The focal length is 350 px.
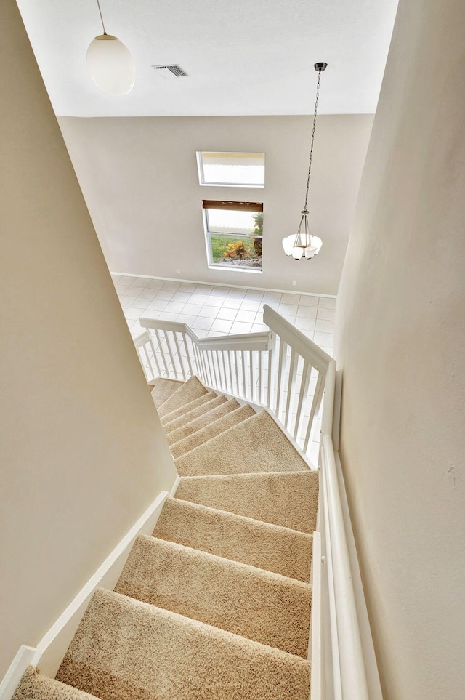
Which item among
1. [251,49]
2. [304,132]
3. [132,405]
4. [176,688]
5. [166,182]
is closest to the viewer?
[176,688]

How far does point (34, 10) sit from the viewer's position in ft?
7.63

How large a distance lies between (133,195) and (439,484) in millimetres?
6887

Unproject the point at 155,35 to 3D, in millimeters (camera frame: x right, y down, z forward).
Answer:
(-560, -2273, 2537)

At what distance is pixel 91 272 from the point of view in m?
1.01

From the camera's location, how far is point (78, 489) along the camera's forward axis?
42.6 inches

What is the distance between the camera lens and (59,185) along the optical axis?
2.75 feet

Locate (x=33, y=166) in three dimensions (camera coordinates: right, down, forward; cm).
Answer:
(-43, -39, 75)

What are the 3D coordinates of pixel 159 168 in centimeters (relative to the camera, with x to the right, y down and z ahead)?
(-122, -304, 587)

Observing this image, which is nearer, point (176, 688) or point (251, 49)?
point (176, 688)

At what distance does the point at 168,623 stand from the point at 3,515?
67 centimetres

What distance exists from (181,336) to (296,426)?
3.95 meters

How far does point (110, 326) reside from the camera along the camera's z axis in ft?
3.71

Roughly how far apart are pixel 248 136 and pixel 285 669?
19.2 feet

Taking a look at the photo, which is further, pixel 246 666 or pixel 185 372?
pixel 185 372

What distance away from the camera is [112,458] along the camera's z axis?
1260 millimetres

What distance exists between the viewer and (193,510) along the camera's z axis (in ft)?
5.64

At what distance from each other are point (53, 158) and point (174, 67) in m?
3.07

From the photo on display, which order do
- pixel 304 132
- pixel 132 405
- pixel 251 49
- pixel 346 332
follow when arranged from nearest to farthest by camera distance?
pixel 132 405 < pixel 346 332 < pixel 251 49 < pixel 304 132

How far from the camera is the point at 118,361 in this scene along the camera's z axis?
3.98 ft

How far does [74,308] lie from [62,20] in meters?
2.77

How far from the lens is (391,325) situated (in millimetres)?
896

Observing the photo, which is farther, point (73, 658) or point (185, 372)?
point (185, 372)
